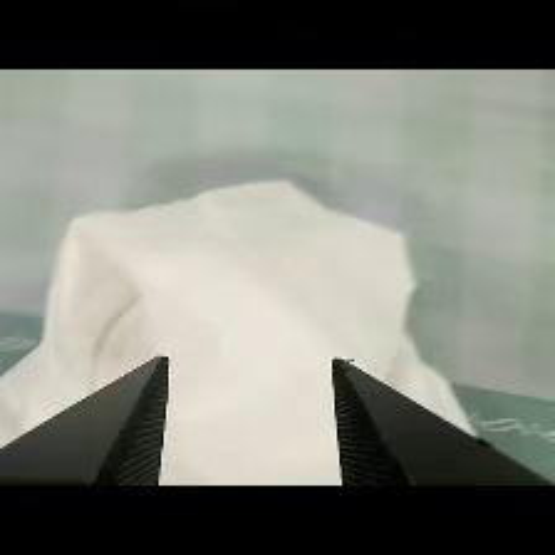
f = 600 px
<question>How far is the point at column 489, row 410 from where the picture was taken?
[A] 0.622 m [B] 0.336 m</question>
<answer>[B]</answer>
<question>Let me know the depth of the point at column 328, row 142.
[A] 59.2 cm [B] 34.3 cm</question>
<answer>[B]</answer>
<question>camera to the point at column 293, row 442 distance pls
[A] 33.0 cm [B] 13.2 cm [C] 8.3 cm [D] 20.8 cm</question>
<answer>[A]</answer>
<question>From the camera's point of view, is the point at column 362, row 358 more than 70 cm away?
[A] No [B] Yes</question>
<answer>[A]</answer>
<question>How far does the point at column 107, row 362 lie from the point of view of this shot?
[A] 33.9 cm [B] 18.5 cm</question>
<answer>[A]</answer>
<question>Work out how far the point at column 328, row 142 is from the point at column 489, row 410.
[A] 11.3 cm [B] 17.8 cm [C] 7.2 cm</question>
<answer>[B]</answer>
